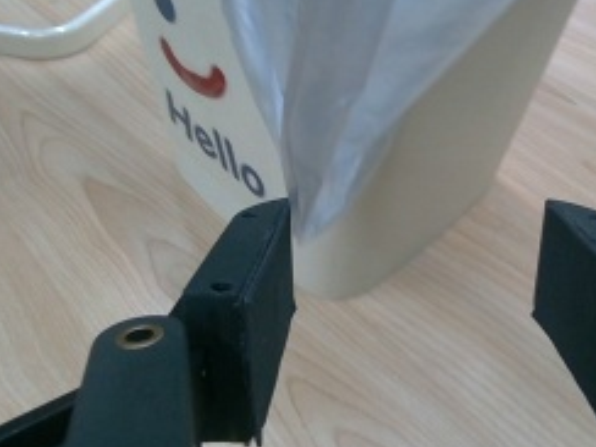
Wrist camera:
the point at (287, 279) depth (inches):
4
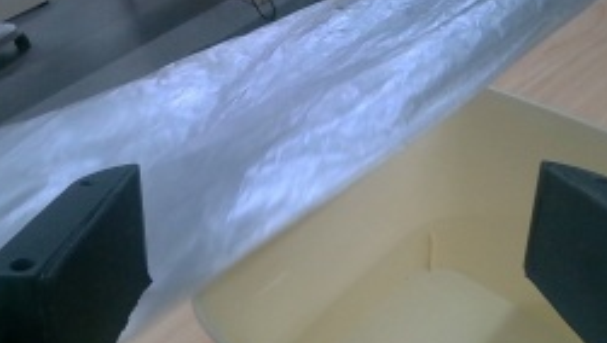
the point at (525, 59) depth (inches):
18
